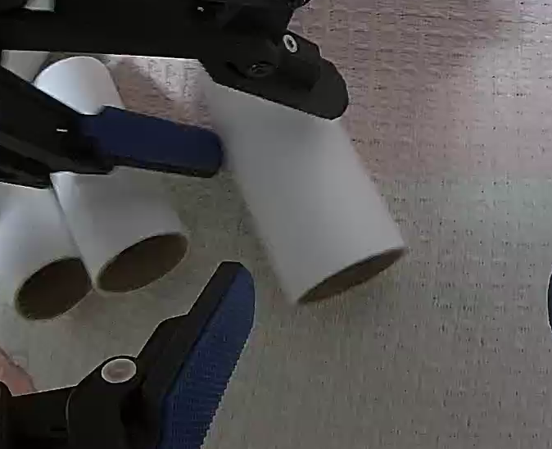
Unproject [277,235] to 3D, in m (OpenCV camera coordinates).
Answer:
(0.000, 0.004, 0.163)

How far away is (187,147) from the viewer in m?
0.17

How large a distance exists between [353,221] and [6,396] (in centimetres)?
11.1

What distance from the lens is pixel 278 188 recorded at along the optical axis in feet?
0.53

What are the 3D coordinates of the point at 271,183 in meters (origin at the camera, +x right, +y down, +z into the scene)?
(-0.001, -0.013, 0.164)

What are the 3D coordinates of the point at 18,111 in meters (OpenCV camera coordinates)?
(-0.068, -0.025, 0.117)

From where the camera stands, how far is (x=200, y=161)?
173 millimetres

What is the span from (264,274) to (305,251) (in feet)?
0.11

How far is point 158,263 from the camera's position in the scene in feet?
0.61

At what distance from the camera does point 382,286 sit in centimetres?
16.9

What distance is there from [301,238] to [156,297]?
0.07 m

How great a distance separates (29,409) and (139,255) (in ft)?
0.36

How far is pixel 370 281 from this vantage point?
6.72 inches

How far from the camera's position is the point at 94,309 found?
0.20 metres

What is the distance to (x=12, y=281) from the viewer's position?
0.18 meters

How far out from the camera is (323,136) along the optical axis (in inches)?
6.39
